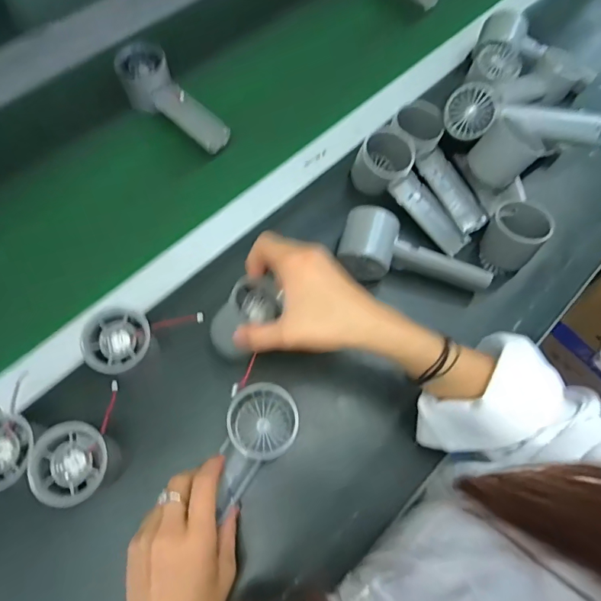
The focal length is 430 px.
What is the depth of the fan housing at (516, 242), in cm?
46.5
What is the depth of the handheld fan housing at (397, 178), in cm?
48.5
